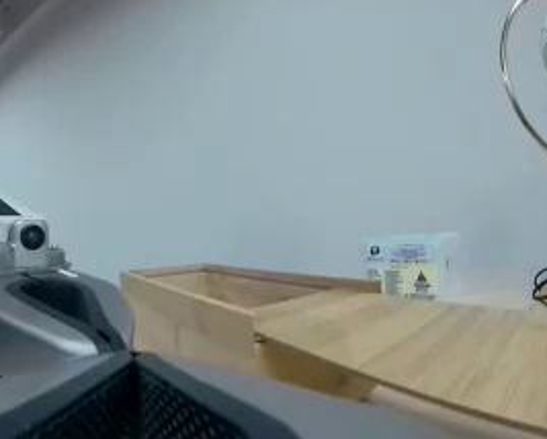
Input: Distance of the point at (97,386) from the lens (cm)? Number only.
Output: 7.3
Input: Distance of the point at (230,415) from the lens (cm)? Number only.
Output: 7.0
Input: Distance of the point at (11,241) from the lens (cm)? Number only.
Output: 13.9
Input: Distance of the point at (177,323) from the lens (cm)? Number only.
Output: 22.5
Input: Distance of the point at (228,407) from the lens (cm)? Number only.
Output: 7.4
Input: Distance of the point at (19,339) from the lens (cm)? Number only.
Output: 8.6
